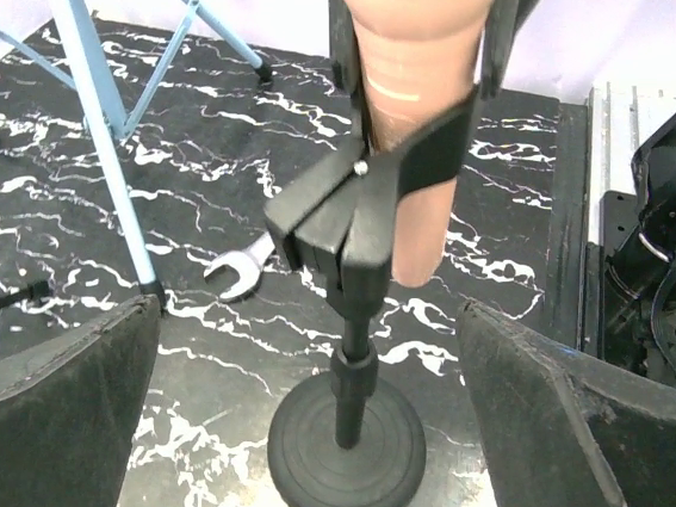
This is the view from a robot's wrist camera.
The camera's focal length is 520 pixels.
### Distance of the round-base holder at (x=346, y=446) relative to pixel (x=611, y=495)? No need to be exact.
30 cm

### What's the distance to pixel (x=411, y=168) from the camera position? No need to be exact.
16 cm

### What's the camera depth reading for the round-base holder at (x=346, y=446)? No need to be exact.
35 cm

